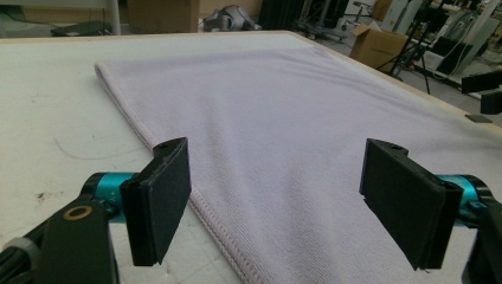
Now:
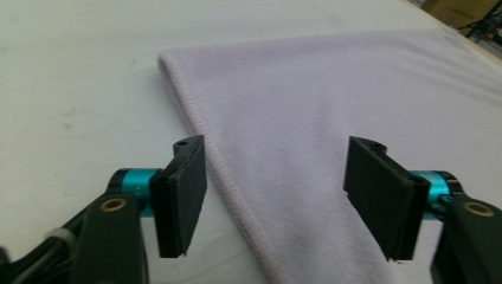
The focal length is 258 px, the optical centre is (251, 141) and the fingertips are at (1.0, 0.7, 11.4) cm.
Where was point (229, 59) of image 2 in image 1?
[144, 66]
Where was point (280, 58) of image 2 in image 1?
[182, 66]
